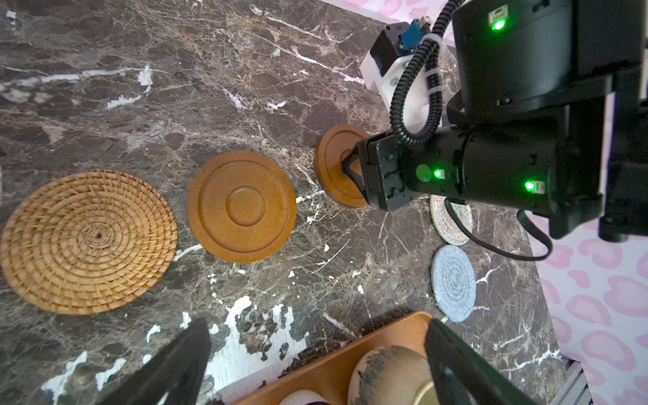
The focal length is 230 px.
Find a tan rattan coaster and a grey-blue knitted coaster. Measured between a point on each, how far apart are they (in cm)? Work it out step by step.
Tan rattan coaster: at (88, 243), depth: about 18.0 cm
Grey-blue knitted coaster: at (453, 274), depth: about 36.2 cm
Difference across the image: about 40.7 cm
Depth difference = 36.2 - 18.0 = 18.2 cm
Straight-line distance = sqrt(difference across the image^2 + depth difference^2) = sqrt(40.7^2 + 18.2^2) = 44.6 cm
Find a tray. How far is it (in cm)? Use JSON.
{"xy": [325, 377], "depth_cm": 24.4}
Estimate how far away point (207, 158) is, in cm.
23.6
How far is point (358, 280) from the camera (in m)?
0.288
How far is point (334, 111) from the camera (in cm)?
32.2
